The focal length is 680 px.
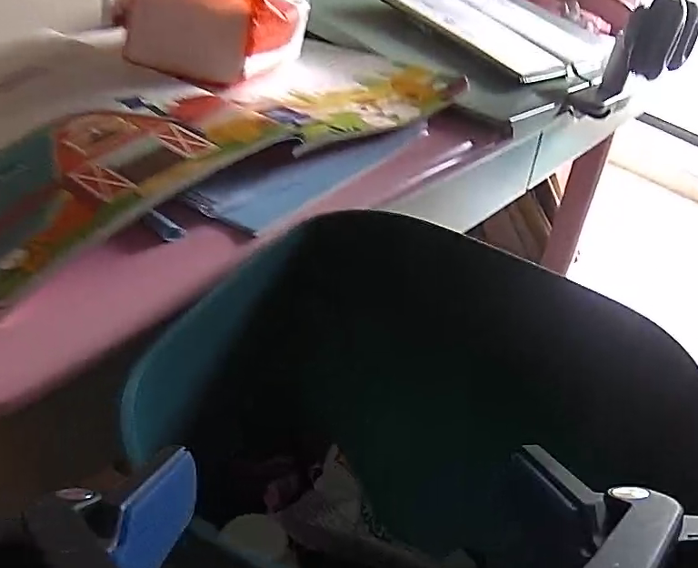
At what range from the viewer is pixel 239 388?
0.337m

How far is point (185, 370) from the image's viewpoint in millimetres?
276

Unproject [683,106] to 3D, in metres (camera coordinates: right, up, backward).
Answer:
(1.360, 0.729, -2.473)

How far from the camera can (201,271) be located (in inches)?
11.95

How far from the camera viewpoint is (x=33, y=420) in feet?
0.818

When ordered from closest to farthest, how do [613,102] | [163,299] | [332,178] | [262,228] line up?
[163,299], [262,228], [332,178], [613,102]

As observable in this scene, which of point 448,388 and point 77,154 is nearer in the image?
point 77,154

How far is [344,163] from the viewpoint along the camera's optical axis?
40.1 centimetres

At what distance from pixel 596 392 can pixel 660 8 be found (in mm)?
368

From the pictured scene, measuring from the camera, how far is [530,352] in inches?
14.47

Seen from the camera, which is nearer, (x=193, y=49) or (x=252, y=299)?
(x=252, y=299)

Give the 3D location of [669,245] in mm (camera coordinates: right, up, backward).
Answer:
(1125, 138, -2205)

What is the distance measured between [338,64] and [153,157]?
24.5 cm

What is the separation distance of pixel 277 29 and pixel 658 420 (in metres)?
0.342

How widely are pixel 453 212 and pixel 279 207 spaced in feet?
0.662

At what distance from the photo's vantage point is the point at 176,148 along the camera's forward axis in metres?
0.327

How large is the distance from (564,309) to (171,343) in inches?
8.21

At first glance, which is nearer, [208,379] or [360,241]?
[208,379]

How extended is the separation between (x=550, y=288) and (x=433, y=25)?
0.338m

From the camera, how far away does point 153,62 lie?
1.383ft

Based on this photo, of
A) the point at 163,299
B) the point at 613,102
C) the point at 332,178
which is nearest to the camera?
the point at 163,299

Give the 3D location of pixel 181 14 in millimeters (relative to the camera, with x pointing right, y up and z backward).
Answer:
(-108, 174, -406)

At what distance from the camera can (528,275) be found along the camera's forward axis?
0.357m
